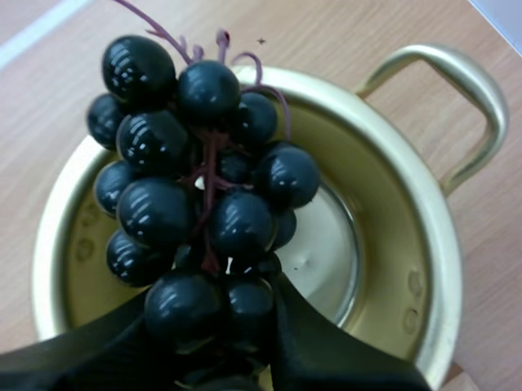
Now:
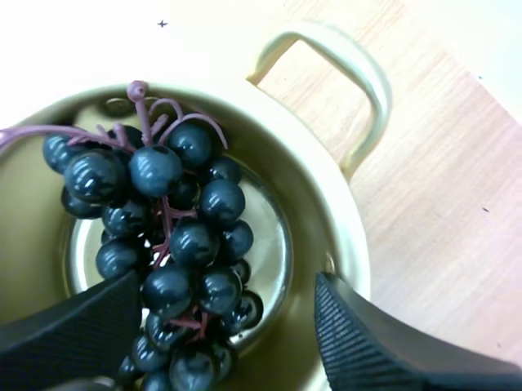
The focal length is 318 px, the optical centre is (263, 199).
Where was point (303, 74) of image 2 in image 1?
[390, 97]
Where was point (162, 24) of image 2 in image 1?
[261, 41]
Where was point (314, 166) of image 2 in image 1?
[419, 180]
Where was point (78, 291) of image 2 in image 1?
hidden
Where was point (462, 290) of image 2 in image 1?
out of view
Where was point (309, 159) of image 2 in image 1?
[415, 173]
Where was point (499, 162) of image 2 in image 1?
out of view
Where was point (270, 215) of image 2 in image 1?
[345, 228]
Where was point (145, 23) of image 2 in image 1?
[246, 38]
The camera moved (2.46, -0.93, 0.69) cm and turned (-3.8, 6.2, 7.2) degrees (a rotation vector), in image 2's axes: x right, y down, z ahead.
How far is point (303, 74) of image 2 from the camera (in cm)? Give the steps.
Match in image 1: (390, 97)
Lens distortion: small
Without the rotation = (390, 97) rotated by (3.8, -6.2, -7.2) degrees = (340, 64)
Shift in x = 340 - 303 = 37 px
Pixels from centre = 340 - 263 = 77 px
Depth = (focal length * move right - pixels from centre * move ahead) / shift = (318 * 2.46 - 77 * 0.69) / 37 = (782.28 - 53.13) / 37 = 729.15 / 37 = 19.7 cm
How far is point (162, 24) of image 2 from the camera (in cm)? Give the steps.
Match in image 1: (261, 41)
Lens distortion: small
Without the rotation = (261, 41) rotated by (3.8, -6.2, -7.2) degrees = (204, 16)
Shift in x = 204 - 162 = 42 px
Pixels from centre = 204 - 263 = -59 px
Depth = (focal length * move right - pixels from centre * move ahead) / shift = (318 * 2.46 - (-59) * 0.69) / 42 = (782.28 - (-40.71)) / 42 = 822.99 / 42 = 19.6 cm
